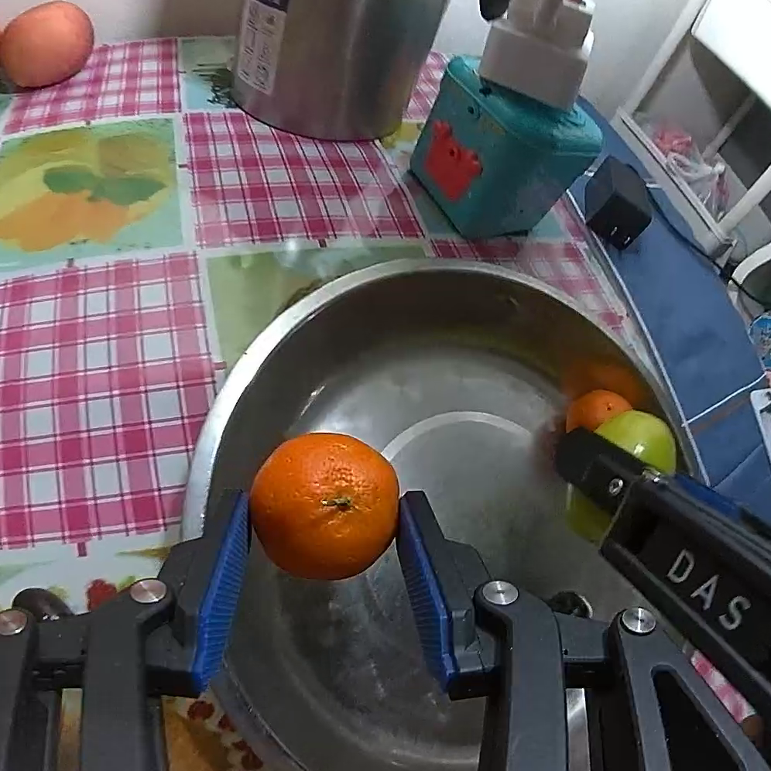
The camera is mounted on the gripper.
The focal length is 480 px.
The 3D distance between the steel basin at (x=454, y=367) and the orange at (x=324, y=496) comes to 0.122 m.
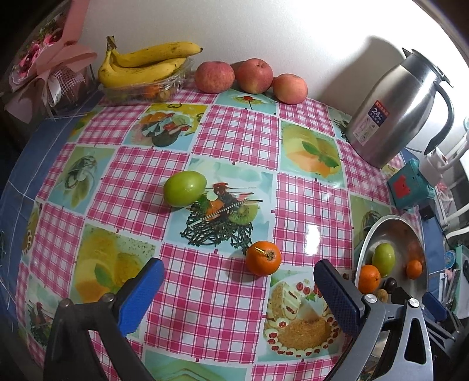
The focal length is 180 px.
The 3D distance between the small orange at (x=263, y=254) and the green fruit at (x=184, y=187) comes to 0.105 m.
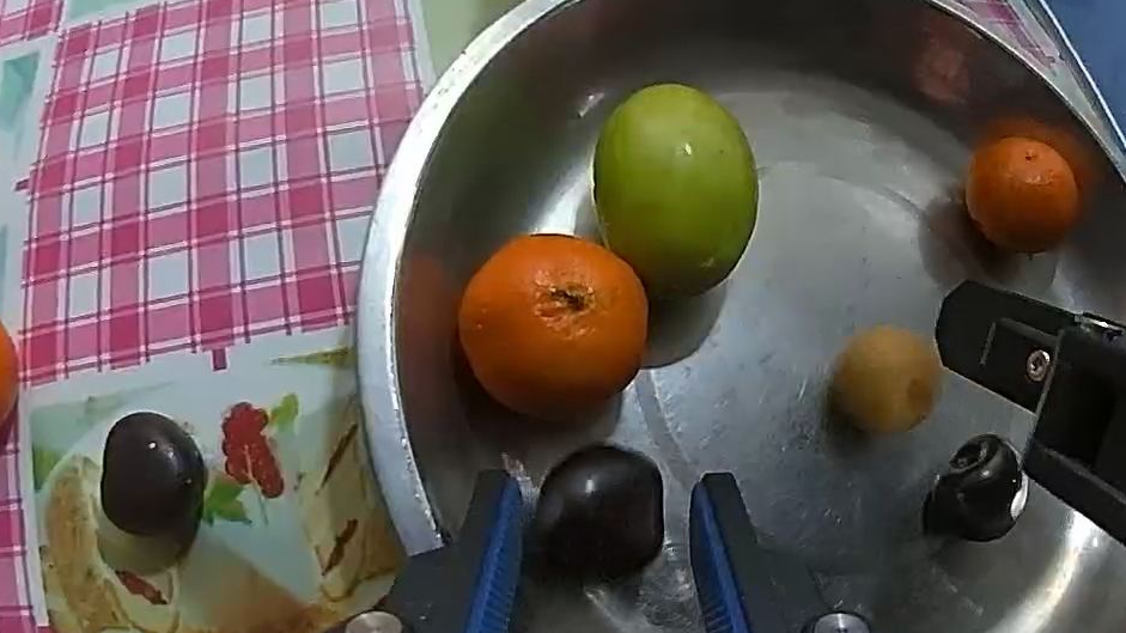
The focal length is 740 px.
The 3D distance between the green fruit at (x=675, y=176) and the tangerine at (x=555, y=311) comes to 0.041 m.
